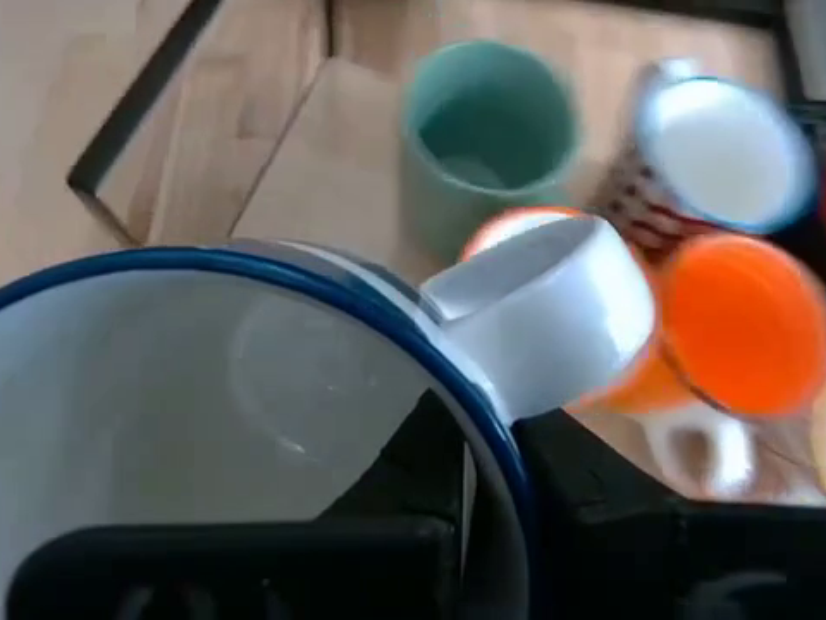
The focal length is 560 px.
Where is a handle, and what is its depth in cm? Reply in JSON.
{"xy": [730, 453], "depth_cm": 24.1}
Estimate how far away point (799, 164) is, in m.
0.27
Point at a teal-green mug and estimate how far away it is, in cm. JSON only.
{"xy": [489, 121], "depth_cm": 32.3}
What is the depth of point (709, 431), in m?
0.24
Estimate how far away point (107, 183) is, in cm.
37.6
